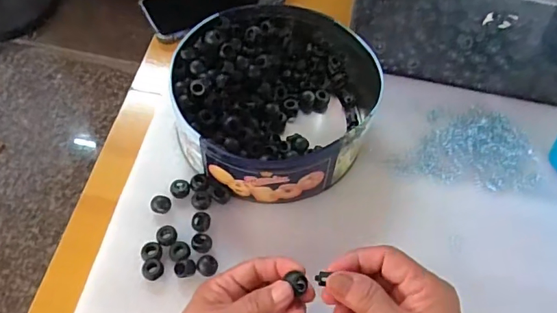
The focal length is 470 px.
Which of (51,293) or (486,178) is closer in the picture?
(51,293)

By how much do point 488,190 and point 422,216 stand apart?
7.2 cm

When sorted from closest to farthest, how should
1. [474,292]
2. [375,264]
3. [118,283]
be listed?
[375,264], [118,283], [474,292]

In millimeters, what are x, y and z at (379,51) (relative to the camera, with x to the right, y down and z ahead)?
(111, -116, 525)

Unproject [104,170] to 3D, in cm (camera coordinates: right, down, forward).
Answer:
(-17.0, 1.3, 45.9)

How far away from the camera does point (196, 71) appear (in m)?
0.429

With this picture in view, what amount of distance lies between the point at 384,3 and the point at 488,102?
158 mm

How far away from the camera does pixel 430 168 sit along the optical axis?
1.545 feet

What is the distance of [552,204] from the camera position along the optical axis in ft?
1.527

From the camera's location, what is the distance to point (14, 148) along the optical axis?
40.46 inches

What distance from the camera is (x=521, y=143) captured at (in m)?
0.490

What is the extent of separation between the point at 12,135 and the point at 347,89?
2.798ft

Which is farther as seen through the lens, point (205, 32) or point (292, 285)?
point (205, 32)

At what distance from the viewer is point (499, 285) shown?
435 millimetres

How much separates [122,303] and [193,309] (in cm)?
7.9

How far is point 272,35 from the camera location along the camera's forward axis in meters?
0.486

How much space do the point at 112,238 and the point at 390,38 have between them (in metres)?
0.354

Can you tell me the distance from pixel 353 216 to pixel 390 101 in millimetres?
150

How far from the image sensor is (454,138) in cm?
48.8

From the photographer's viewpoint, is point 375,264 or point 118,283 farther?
point 118,283

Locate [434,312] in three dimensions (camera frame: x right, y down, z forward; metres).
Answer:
(0.096, 0.097, 0.297)

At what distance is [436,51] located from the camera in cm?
50.6

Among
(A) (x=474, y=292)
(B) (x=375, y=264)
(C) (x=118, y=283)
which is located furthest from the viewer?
(A) (x=474, y=292)
